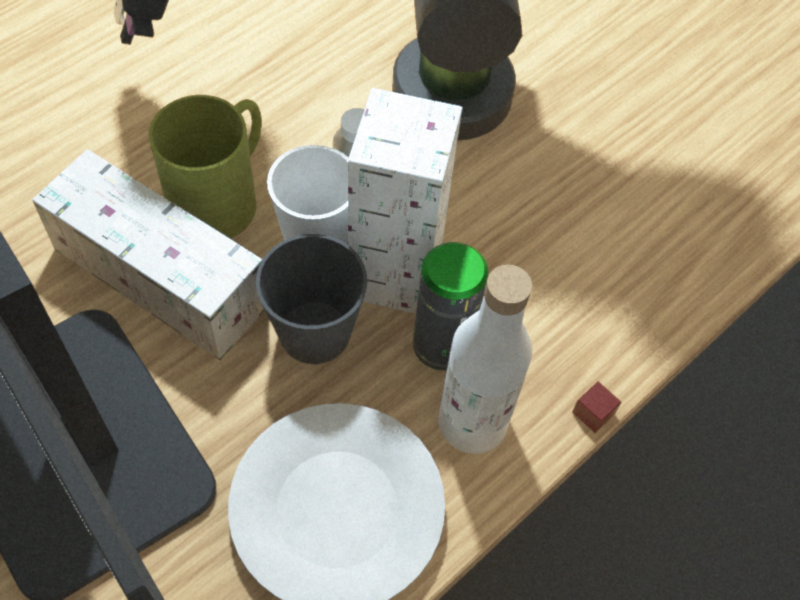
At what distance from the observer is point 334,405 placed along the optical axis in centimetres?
86.7

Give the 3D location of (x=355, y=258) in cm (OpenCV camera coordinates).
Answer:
(-3.7, -3.5, 85.7)

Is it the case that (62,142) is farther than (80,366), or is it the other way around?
(62,142)

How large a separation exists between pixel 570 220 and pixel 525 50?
8.73 inches

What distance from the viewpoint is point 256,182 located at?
1.00 m

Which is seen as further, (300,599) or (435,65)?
(435,65)

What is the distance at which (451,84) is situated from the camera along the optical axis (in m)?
1.00

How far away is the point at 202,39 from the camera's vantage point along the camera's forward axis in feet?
3.58

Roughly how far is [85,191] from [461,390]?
0.38m

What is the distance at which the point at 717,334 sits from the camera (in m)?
0.95

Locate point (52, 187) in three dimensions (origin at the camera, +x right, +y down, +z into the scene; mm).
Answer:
(-302, -98, 891)

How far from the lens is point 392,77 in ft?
3.53

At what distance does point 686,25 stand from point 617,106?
0.15m

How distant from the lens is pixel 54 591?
788mm

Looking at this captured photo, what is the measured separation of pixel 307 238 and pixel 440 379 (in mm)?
171

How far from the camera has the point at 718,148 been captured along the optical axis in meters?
1.05

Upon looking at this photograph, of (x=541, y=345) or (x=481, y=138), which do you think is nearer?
(x=541, y=345)
